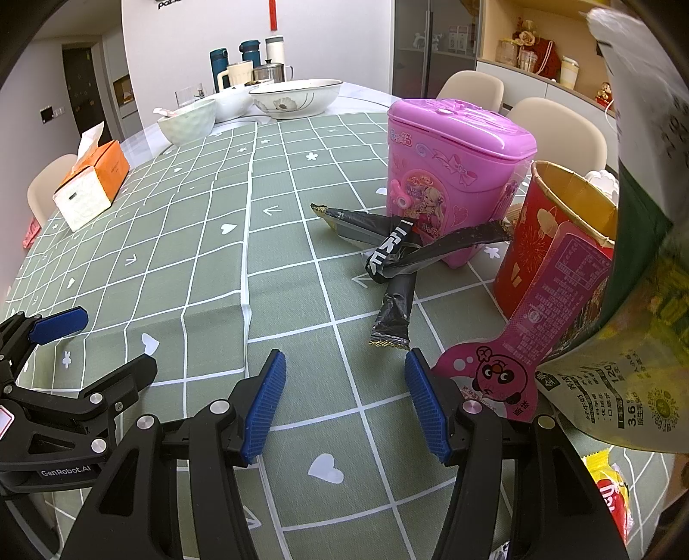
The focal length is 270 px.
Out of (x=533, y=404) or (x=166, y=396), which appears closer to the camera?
(x=533, y=404)

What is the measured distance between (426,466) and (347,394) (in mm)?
51

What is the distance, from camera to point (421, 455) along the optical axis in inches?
3.84

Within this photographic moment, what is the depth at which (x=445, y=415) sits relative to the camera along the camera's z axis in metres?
0.073

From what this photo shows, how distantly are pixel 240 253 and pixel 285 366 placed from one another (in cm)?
8.9

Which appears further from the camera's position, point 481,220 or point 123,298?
point 123,298

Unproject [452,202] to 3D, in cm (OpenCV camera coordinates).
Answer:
(5.8, -4.7, 13.0)

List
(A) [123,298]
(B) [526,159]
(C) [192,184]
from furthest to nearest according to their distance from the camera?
(C) [192,184]
(A) [123,298]
(B) [526,159]

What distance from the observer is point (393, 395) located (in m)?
0.116

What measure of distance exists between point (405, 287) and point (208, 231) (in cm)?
15.9

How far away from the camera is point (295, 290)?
156 mm

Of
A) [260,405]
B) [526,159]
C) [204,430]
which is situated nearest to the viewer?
[204,430]

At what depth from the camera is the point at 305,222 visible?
0.196m

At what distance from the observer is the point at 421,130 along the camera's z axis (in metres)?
0.114

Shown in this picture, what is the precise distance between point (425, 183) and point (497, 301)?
8.5 cm

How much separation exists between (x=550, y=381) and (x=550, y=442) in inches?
2.39

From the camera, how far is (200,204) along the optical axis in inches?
8.68

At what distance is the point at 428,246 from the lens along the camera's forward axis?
0.136 meters

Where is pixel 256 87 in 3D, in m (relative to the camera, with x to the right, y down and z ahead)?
(-0.205, -0.466, 0.460)

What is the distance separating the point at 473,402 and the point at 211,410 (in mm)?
86

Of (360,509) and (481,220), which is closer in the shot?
(360,509)

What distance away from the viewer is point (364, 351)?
0.431ft

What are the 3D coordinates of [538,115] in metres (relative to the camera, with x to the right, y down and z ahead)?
(0.618, -0.556, 0.539)
